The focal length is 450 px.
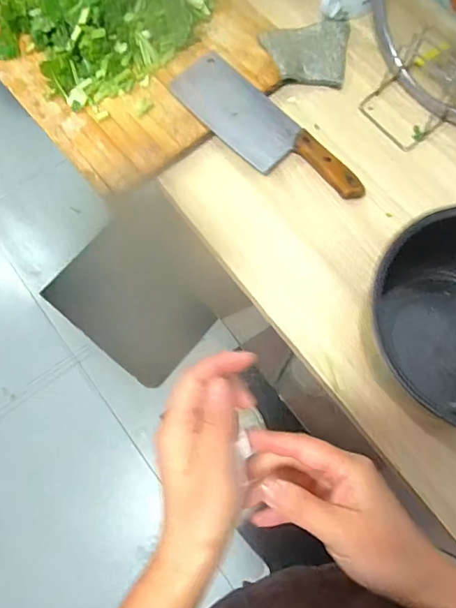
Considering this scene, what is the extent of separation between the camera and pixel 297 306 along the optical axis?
581 millimetres

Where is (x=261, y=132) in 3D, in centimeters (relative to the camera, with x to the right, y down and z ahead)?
(4.6, -23.4, 62.1)

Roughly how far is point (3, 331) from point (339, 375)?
1.10 metres

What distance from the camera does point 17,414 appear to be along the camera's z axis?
4.156ft

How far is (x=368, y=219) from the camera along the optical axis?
1.968ft

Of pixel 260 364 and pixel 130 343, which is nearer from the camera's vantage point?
pixel 260 364

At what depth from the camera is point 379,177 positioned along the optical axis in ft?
2.04

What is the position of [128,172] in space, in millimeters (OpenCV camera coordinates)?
(-134, -177, 618)

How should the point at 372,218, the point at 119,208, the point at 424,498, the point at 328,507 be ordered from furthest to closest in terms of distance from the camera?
the point at 119,208, the point at 372,218, the point at 424,498, the point at 328,507

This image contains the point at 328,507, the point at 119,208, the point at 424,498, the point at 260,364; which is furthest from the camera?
the point at 119,208

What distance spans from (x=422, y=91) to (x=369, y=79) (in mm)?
80

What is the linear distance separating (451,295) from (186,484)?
435mm

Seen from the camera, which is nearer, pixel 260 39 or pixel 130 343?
pixel 260 39

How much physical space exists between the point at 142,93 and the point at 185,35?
10.5 centimetres

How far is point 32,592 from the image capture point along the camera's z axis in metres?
1.18

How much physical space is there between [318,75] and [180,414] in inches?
22.54

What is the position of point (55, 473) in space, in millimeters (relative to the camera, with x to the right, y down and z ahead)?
(-477, 471, 1259)

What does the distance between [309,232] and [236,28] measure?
330 millimetres

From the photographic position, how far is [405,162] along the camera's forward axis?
24.59 inches

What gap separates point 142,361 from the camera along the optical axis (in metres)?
1.45

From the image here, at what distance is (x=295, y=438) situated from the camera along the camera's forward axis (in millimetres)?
284

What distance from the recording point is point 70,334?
1289 mm

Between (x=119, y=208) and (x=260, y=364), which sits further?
(x=119, y=208)
